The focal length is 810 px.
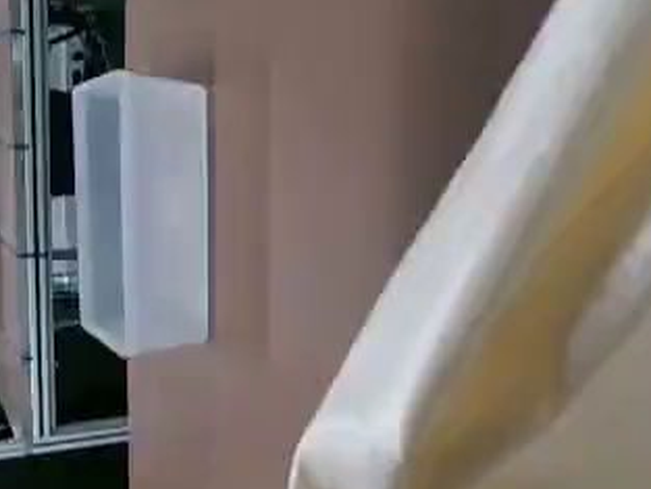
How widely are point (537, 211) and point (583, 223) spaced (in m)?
0.026

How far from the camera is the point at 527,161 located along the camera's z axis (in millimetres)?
144

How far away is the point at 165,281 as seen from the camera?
3.053 ft

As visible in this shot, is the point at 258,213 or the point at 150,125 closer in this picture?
the point at 258,213

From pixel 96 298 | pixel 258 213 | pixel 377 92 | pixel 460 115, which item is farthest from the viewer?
pixel 96 298

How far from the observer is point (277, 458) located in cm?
79.5

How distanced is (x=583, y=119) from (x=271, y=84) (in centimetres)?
65.9

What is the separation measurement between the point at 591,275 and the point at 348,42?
515mm

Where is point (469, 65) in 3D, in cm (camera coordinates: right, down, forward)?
(9.3, -11.5, 52.5)

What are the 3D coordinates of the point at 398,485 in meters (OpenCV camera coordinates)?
(0.013, 0.043, 0.141)

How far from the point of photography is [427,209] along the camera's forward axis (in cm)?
56.9

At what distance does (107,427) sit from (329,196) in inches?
54.67

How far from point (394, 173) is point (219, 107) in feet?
1.168

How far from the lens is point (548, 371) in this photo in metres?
0.175

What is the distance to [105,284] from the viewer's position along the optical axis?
1031 millimetres

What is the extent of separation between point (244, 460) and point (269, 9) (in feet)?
1.531

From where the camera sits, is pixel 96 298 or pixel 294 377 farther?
pixel 96 298

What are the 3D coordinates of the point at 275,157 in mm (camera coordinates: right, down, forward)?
(-46, -82, 781)

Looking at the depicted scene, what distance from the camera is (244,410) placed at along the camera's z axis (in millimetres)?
868

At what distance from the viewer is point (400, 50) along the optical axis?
593 millimetres

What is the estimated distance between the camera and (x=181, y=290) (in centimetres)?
94.1

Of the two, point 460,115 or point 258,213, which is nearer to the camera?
point 460,115

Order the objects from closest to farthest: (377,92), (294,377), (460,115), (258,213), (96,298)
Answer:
(460,115)
(377,92)
(294,377)
(258,213)
(96,298)
